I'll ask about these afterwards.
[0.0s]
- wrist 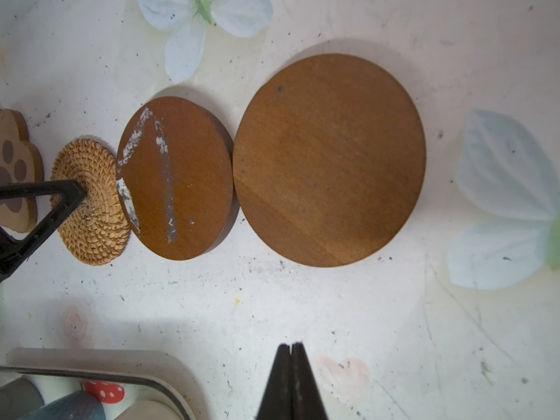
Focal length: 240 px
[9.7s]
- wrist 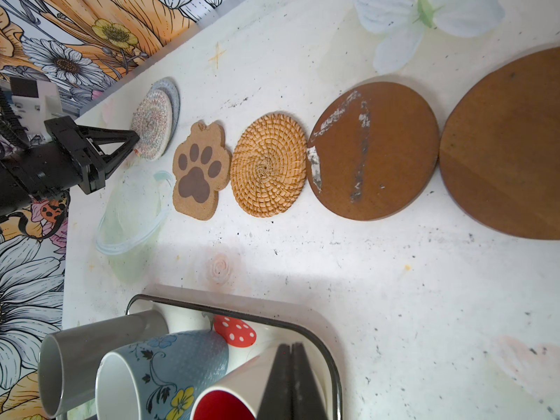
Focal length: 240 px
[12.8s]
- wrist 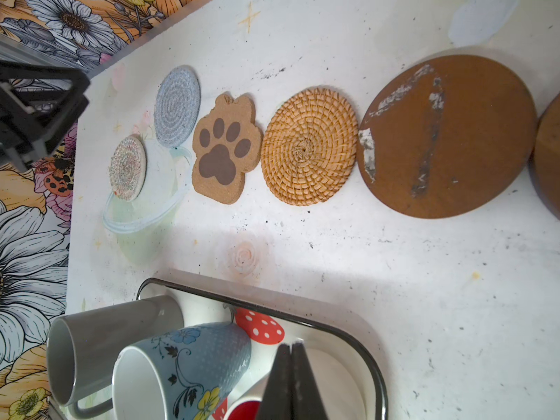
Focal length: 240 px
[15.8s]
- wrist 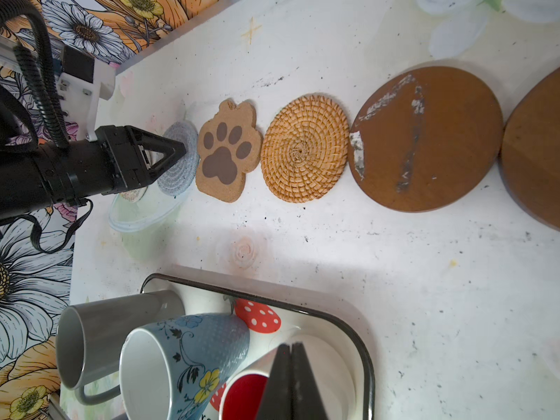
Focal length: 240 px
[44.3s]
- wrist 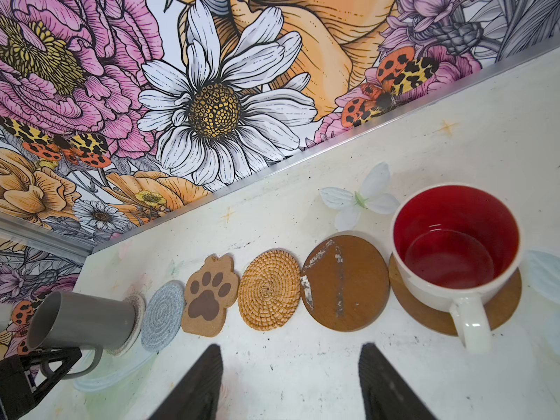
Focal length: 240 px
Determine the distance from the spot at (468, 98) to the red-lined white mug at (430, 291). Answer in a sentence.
Taking depth into account, the spot at (468, 98) and the red-lined white mug at (430, 291) are 11.6 inches apart.
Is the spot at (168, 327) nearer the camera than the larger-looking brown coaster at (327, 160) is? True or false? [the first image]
false
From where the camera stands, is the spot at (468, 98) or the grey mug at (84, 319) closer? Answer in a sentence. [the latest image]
Depth-wise, of the spot at (468, 98) and the grey mug at (84, 319), the nearer is the spot at (468, 98).
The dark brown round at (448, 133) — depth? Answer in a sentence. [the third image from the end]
The dark brown round at (448, 133) is at a depth of 6.4 inches.
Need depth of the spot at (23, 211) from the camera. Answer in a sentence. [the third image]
Looking through the camera, the spot at (23, 211) is about 21.8 inches away.
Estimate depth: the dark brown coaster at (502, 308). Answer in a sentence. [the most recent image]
The distance between the camera and the dark brown coaster at (502, 308) comes out to 7.7 inches.
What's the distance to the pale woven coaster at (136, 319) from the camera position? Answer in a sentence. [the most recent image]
The range from the camera to the pale woven coaster at (136, 319) is 17.6 inches.
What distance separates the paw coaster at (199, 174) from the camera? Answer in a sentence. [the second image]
The paw coaster at (199, 174) is at a depth of 12.8 inches.
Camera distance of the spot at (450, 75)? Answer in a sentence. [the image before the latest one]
Along the camera's viewing axis, the spot at (450, 75) is 7.0 inches out.
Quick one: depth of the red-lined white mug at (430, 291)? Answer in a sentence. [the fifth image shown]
Seen from the camera, the red-lined white mug at (430, 291) lies at a depth of 6.6 inches.
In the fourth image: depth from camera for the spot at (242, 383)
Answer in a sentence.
The depth of the spot at (242, 383) is 6.8 inches.
